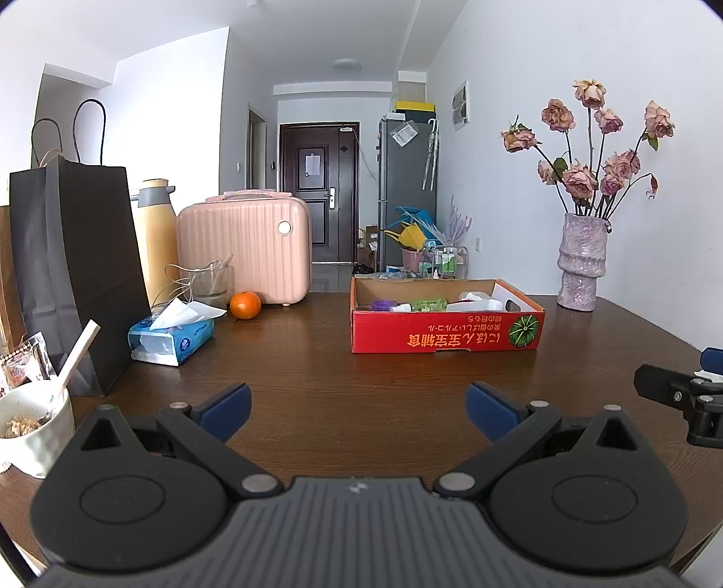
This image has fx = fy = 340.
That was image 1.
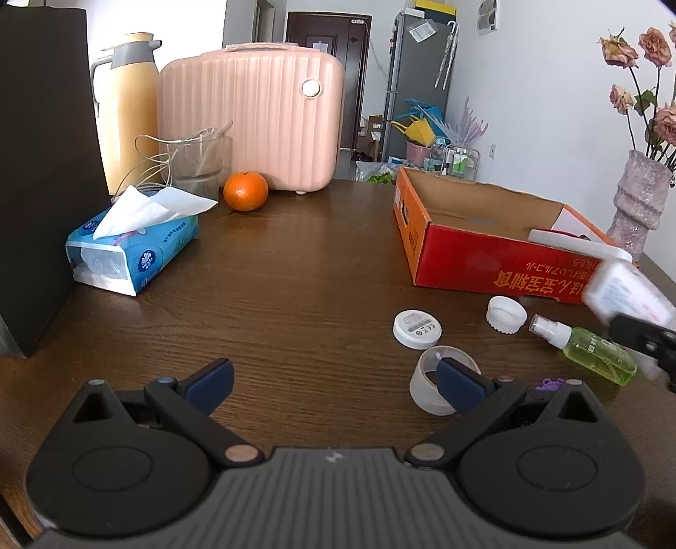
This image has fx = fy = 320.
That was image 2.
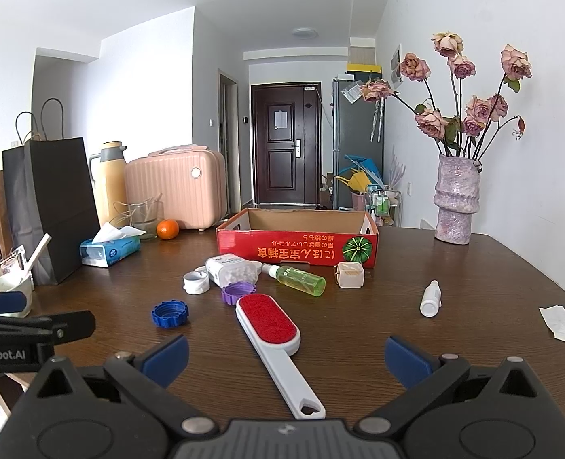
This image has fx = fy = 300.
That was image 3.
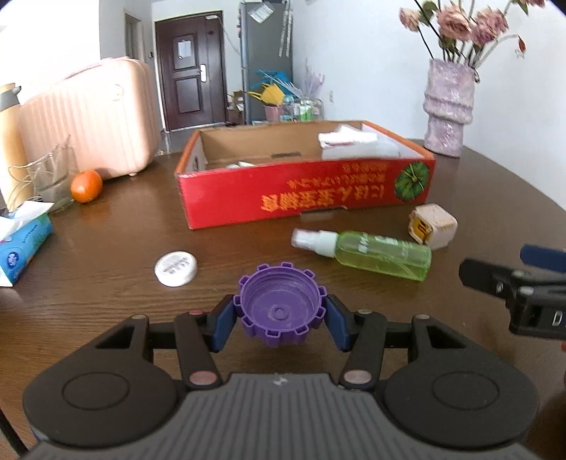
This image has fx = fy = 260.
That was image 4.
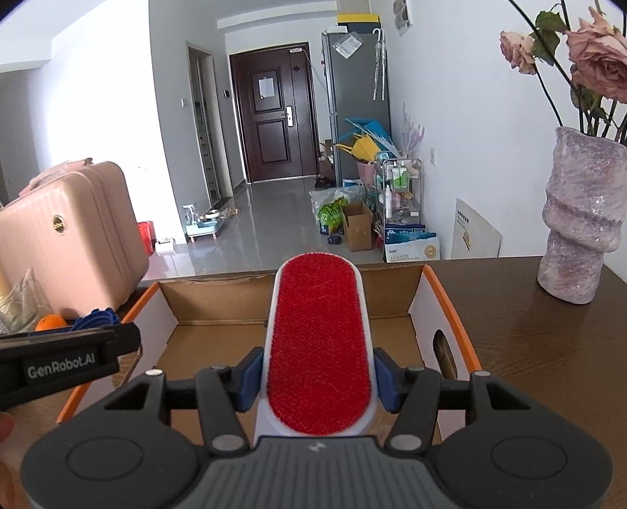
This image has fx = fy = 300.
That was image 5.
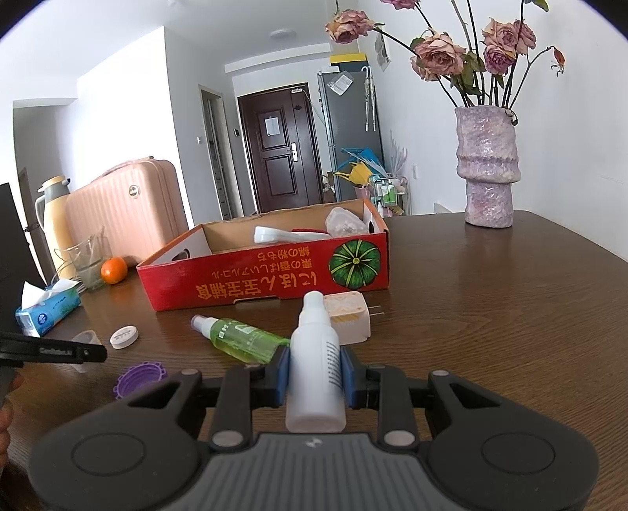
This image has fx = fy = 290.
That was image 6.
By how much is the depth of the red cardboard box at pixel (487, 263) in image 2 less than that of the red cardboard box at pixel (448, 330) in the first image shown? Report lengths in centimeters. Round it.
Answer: 22
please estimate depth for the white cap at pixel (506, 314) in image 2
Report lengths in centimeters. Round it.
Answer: 27
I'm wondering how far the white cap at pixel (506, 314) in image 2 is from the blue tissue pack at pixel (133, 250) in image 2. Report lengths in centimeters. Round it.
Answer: 35
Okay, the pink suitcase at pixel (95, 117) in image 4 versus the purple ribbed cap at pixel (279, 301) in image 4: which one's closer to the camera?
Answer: purple ribbed cap
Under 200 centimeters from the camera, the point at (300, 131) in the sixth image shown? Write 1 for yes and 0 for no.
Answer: 0
